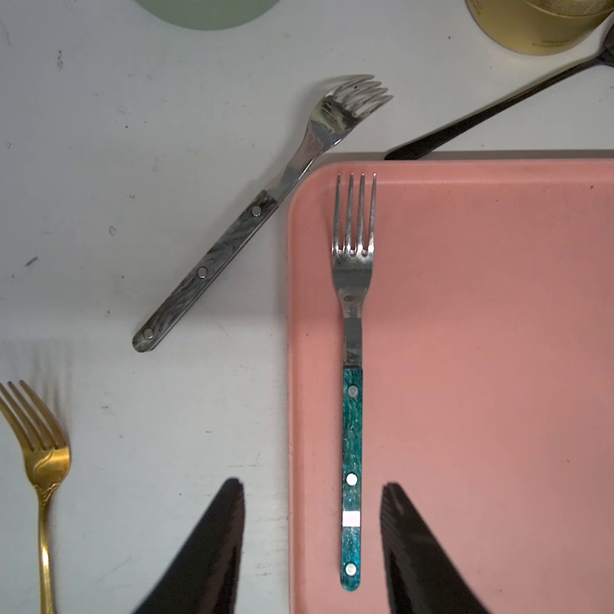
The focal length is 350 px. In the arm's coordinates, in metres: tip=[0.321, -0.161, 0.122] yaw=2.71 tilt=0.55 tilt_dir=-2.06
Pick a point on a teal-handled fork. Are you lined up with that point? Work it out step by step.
Teal-handled fork: at (352, 425)
Where the gripper would land: (308, 406)
Gap right in the image ~ 0.025 m
Gap up in the image ~ -0.008 m
Image right, in the arm's axes = (cos(yaw), sin(yaw)) = (cos(2.71), sin(2.71)) = (-0.908, 0.418)
Image up, in the arm's axes = (-sin(yaw), cos(yaw)) = (-0.418, -0.908)
Move = gap right * image right + gap up * image up = 0.025 * (-0.908, 0.418) + (-0.008) * (-0.418, -0.908) = (-0.019, 0.018) m
Goal = tip + move = (0.321, -0.161) + (-0.019, 0.018) = (0.302, -0.143) m
Length of the move = sqrt((-0.019)**2 + 0.018**2) = 0.026 m
Lined up (within 0.02 m)? 0.026 >= 0.02, so no
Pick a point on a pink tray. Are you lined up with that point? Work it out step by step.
Pink tray: at (575, 372)
Where the gripper would land: (308, 406)
Gap right in the image ~ 0.160 m
Gap up in the image ~ 0.019 m
Image right, in the arm's axes = (cos(yaw), sin(yaw)) = (cos(2.71), sin(2.71)) = (-0.908, 0.418)
Image up, in the arm's axes = (-sin(yaw), cos(yaw)) = (-0.418, -0.908)
Move = gap right * image right + gap up * image up = 0.160 * (-0.908, 0.418) + 0.019 * (-0.418, -0.908) = (-0.153, 0.050) m
Goal = tip + move = (0.321, -0.161) + (-0.153, 0.050) = (0.168, -0.111) m
Length of the move = sqrt((-0.153)**2 + 0.050**2) = 0.161 m
Lined up (within 0.02 m)? 0.161 >= 0.02, so no
